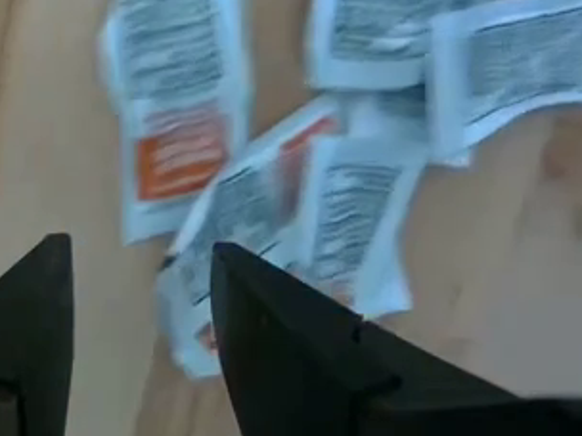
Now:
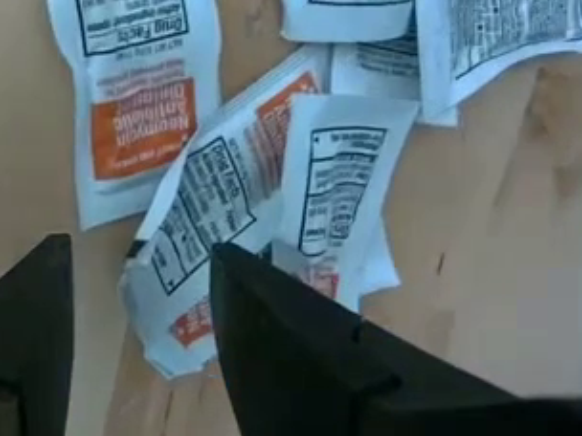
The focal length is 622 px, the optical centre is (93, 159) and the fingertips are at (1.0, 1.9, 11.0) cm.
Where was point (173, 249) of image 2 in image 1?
[200, 265]
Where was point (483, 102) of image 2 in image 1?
[496, 146]
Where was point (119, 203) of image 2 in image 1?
[155, 222]
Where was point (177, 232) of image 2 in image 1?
[204, 250]
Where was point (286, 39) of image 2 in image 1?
[309, 86]
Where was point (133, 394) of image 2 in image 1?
[161, 394]
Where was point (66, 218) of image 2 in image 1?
[109, 235]
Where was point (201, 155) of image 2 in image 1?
[230, 184]
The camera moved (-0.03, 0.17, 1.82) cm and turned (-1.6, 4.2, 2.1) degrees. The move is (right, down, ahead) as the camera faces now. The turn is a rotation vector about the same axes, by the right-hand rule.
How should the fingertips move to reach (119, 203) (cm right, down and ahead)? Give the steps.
Match in image 1: (155, 222)
Lens distortion: small
With the camera's turn undone = (155, 222) rotated by (1.6, -4.2, -2.1) degrees = (111, 203)
Parallax in x = 111 − 119 = -8 px, too small to triangulate
Estimated depth ≈ 11.7 cm
Right of the camera = (x − centre x) × depth / focal length = (119 − 93) × 11.7 / 622 = 0.5 cm
Down from the camera = (y − centre y) × depth / focal length = (203 − 159) × 11.7 / 622 = 0.8 cm
From the fingertips = (right, down, depth) − fingertips = (0.5, 0.8, 11.7) − (1.0, 1.9, 11.0) = (-0.5, -1.1, 0.7) cm
If I closed now, would that point be between the fingertips? maybe
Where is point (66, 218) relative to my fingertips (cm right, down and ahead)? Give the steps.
Match in image 1: (109, 235)
Lens distortion: small
With the camera's turn undone = (109, 235) rotated by (1.6, -4.2, -2.1) degrees = (66, 218)
Parallax in x = 66 − 66 = 0 px, too small to triangulate
Estimated depth ≈ 11.6 cm
Right of the camera = (x − centre x) × depth / focal length = (66 − 93) × 11.6 / 622 = -0.5 cm
Down from the camera = (y − centre y) × depth / focal length = (218 − 159) × 11.6 / 622 = 1.1 cm
From the fingertips = (right, down, depth) − fingertips = (-0.5, 1.1, 11.6) − (1.0, 1.9, 11.0) = (-1.5, -0.8, 0.6) cm
If I closed now, would that point be between the fingertips? maybe
